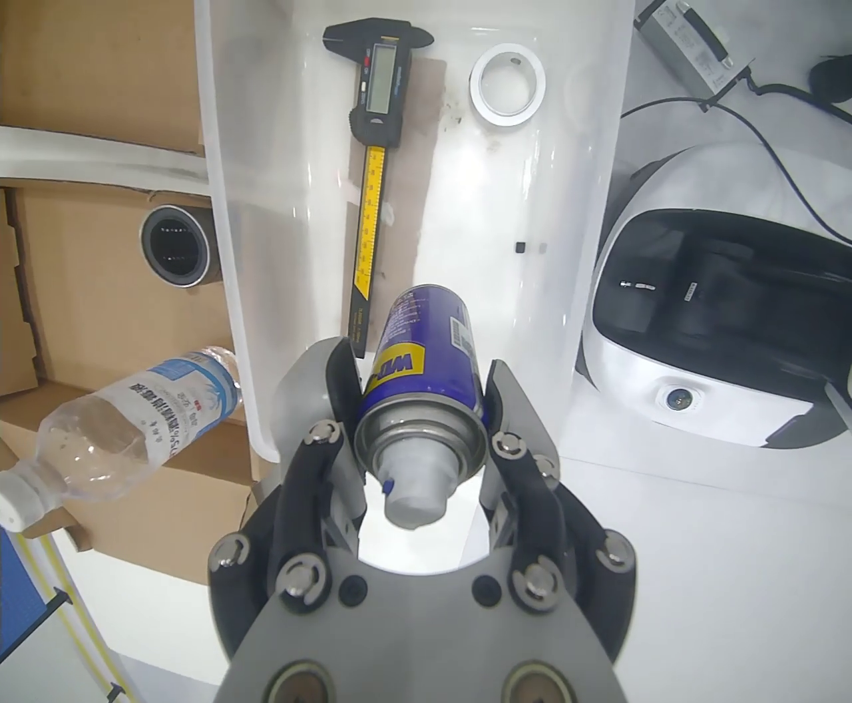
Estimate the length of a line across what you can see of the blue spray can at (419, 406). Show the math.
Physical span: about 4.2 cm
Edges: (358, 413), (482, 400)
Apparent span = sqrt((482 - 358)^2 + (413 - 400)^2) = 125 px
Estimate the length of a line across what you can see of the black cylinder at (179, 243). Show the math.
Physical span: about 5.1 cm
Edges: (172, 204), (187, 287)
Apparent span = sqrt((187 - 172)^2 + (287 - 204)^2) = 84 px
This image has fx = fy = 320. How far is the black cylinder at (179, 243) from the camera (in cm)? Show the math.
Depth = focal length * physical span / apparent span = 320 * 5.1 / 84 = 19.4 cm
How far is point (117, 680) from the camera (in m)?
2.398
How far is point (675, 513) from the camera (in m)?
1.098
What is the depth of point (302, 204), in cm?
24.6
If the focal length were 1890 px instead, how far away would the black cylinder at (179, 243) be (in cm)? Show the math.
Depth = focal length * physical span / apparent span = 1890 * 5.1 / 84 = 114.8 cm
